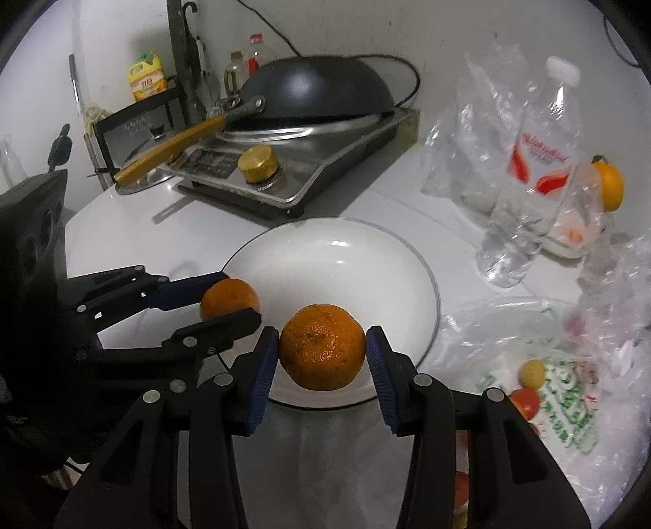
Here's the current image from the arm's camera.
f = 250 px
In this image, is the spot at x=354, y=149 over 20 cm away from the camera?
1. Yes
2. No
1. Yes
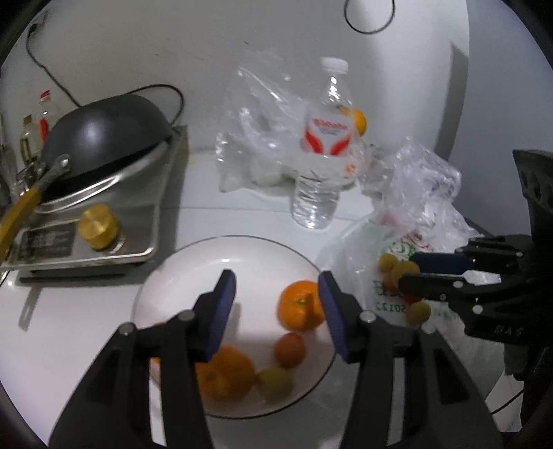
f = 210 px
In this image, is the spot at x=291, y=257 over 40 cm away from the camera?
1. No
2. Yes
1. No
